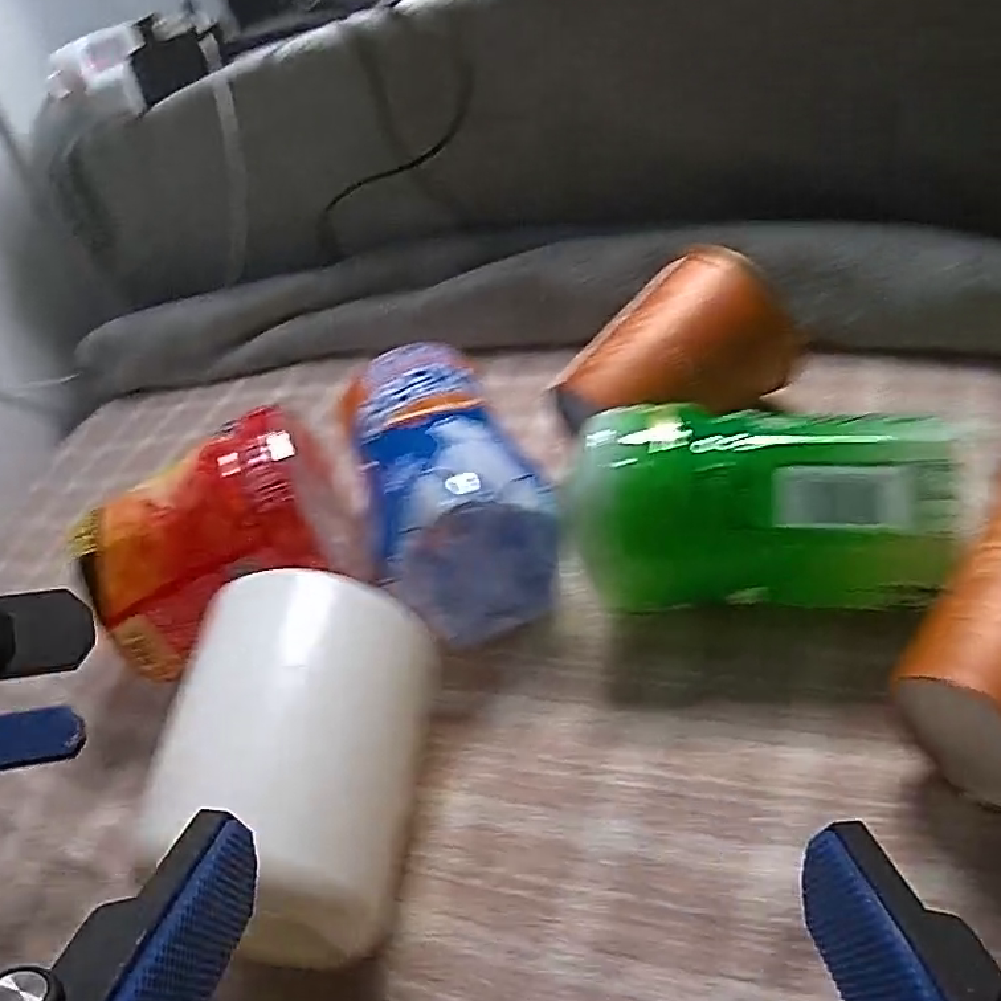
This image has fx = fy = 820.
Is the breadth of the green bottle smaller than 0.08 m? Yes or no? yes
Tell me the distance between the camera and the cream-white plastic cup. about 0.194 m
